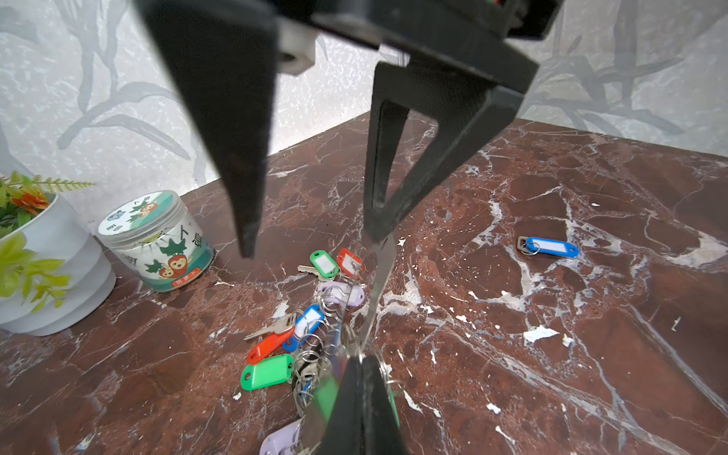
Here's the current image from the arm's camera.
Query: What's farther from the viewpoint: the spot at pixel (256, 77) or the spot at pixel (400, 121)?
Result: spot at pixel (400, 121)
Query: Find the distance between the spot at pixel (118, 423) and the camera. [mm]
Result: 215
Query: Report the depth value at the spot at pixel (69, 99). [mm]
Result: 393
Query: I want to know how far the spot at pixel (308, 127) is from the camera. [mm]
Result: 647
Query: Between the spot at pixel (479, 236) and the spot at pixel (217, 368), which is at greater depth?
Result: spot at pixel (479, 236)
